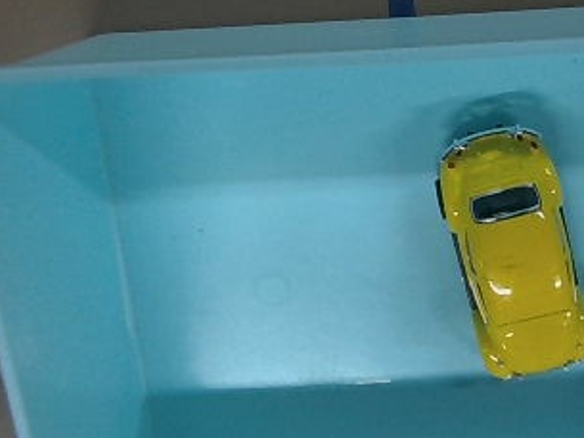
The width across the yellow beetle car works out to 0.042 m.
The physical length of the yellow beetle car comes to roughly 0.097 m.
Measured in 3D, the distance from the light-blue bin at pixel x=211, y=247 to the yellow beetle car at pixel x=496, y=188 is 0.125 m.
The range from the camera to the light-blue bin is 0.373 m.
